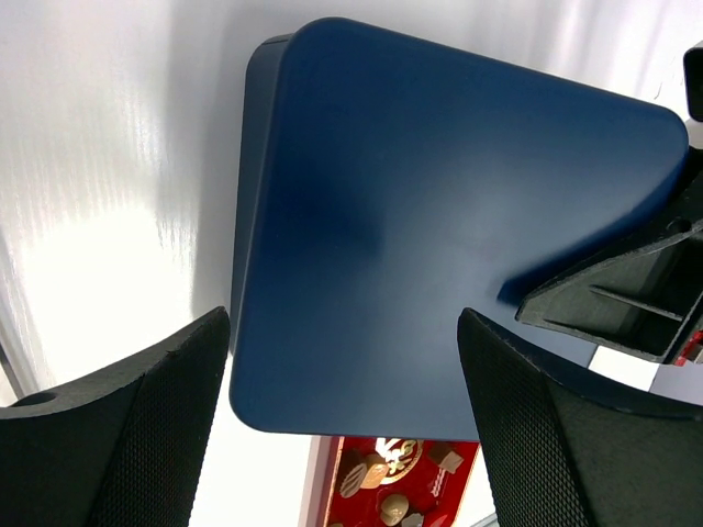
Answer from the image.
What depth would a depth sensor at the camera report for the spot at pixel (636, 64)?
Depth: 36.5 cm.
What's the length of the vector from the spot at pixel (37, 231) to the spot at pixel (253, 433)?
Roughly 17.3 cm in a straight line.
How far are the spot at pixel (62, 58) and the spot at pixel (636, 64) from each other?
I get 41.8 cm.
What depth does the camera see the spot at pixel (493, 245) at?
About 18.6 cm.
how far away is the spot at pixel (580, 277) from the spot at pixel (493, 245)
4.4 cm
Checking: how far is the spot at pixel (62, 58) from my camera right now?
Close to 16.5 cm.
